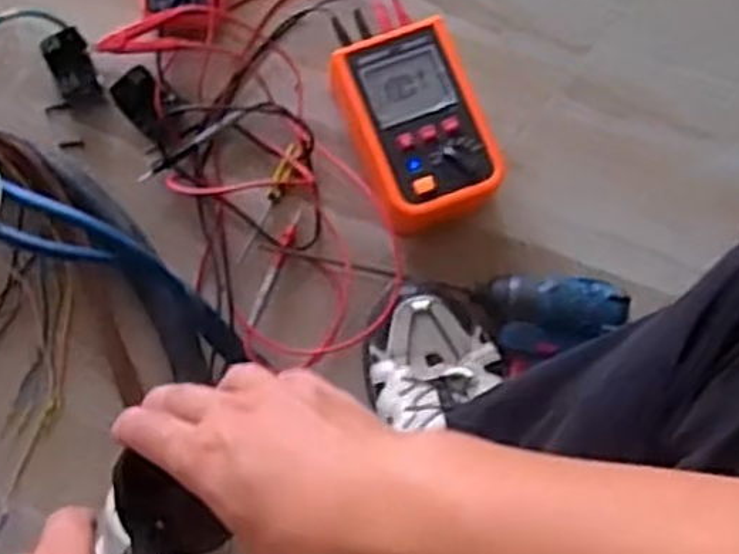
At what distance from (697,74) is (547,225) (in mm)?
200

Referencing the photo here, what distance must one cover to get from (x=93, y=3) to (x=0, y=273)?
260 mm

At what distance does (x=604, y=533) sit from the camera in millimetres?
302

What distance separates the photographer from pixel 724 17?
0.939 m

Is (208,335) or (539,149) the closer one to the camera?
(208,335)

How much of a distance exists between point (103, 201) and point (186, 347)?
0.145 metres

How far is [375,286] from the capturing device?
0.828 meters

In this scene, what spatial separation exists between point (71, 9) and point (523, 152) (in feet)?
1.404

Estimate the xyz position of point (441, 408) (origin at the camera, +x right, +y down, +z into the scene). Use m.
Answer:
(0.054, 0.100, 0.742)

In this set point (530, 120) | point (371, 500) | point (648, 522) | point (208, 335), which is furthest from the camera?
point (530, 120)

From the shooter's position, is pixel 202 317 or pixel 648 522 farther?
pixel 202 317

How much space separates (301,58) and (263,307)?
23.6cm

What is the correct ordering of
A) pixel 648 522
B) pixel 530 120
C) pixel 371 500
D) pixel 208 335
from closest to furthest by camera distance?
pixel 648 522 → pixel 371 500 → pixel 208 335 → pixel 530 120

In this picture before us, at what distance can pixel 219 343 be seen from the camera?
0.791 metres

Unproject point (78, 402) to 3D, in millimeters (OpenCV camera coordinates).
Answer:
(-247, 107, 804)

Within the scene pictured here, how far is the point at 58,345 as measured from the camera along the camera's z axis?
31.77 inches

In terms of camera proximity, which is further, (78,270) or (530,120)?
(530,120)

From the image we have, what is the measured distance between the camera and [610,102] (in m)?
0.914

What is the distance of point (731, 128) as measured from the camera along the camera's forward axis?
90.5 centimetres

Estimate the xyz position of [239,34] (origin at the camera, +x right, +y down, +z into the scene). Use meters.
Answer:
(-0.116, -0.216, 0.862)

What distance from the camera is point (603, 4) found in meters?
0.949

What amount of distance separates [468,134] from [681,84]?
235 millimetres

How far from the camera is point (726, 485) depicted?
305 millimetres
